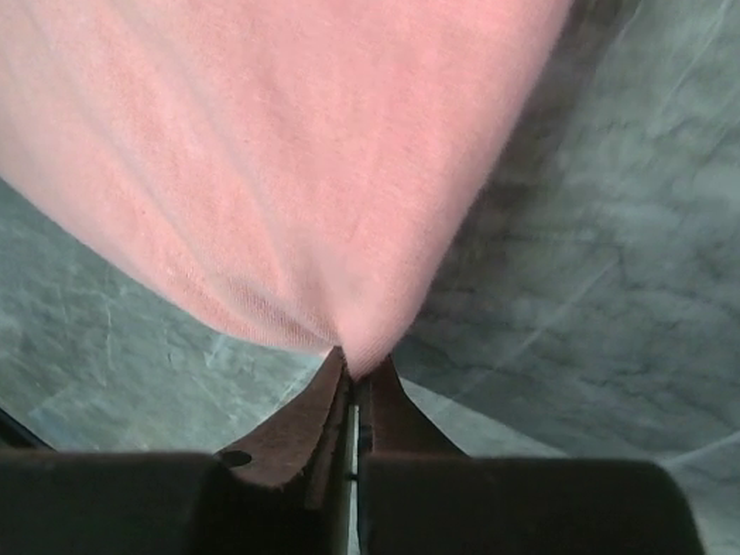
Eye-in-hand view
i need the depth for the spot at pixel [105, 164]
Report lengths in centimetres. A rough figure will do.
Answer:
15
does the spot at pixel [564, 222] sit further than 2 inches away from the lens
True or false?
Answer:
true
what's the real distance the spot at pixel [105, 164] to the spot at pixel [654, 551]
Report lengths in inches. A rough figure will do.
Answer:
6
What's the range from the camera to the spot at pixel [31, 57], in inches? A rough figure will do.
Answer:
6
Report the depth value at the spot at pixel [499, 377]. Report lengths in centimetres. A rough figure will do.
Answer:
13
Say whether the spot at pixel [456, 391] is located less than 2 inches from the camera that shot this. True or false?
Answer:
false
